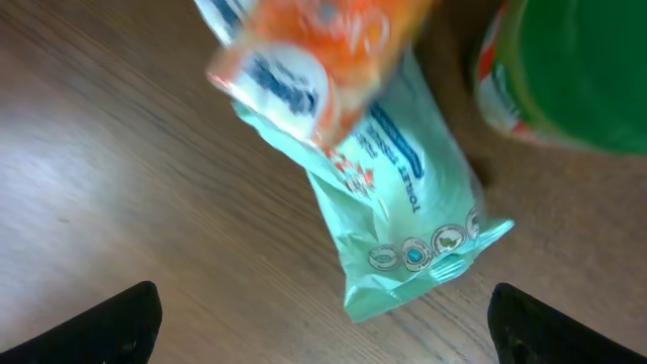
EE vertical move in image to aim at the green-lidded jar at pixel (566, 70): Up
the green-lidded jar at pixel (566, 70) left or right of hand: Right
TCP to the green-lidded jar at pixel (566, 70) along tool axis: 1.0 cm
